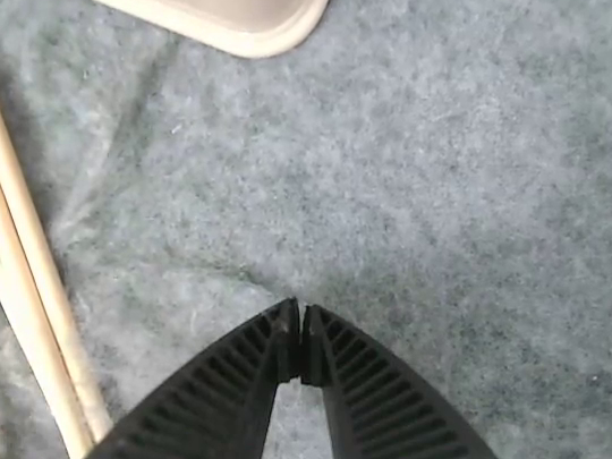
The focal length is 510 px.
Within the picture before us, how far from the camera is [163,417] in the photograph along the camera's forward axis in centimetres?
9.0

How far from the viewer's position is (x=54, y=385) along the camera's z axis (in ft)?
0.46

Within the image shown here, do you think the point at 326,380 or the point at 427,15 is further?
the point at 427,15

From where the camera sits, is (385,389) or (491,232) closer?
(385,389)

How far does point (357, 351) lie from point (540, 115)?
79mm

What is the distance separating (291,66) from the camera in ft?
0.46

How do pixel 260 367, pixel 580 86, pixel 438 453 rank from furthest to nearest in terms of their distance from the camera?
1. pixel 580 86
2. pixel 260 367
3. pixel 438 453

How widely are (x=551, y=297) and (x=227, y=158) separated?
93mm

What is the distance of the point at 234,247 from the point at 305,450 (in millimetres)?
56

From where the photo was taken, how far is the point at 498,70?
0.13 meters

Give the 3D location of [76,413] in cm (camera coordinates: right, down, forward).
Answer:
(-6.1, 4.9, 14.1)

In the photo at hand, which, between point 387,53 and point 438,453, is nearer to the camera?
point 438,453

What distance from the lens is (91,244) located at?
0.14m

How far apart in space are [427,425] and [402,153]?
0.07 m

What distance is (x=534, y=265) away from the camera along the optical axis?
0.13 m

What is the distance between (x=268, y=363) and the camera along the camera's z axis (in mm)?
106

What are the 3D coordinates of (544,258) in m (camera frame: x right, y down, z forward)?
(0.062, 0.008, 0.129)

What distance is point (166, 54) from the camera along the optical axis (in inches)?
5.74

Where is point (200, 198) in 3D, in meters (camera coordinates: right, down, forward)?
(-0.029, -0.008, 0.142)

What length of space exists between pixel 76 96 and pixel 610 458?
0.557ft

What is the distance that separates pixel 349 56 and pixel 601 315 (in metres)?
0.09

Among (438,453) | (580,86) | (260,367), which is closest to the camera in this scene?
(438,453)

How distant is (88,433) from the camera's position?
0.461 feet
